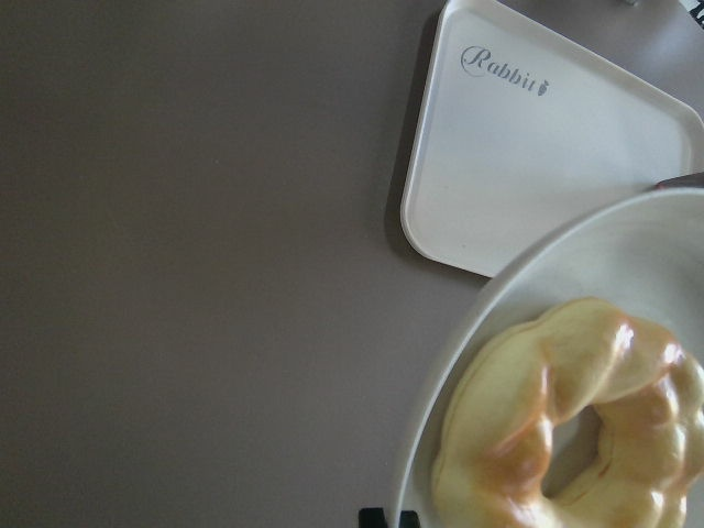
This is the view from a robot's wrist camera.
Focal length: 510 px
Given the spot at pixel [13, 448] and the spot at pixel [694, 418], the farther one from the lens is the spot at pixel [13, 448].
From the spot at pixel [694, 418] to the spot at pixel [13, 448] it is 33.2cm.
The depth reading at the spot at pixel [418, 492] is 16.6cm.
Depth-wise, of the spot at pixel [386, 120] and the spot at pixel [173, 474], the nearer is the spot at pixel [173, 474].
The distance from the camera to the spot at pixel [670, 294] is 21.2cm.
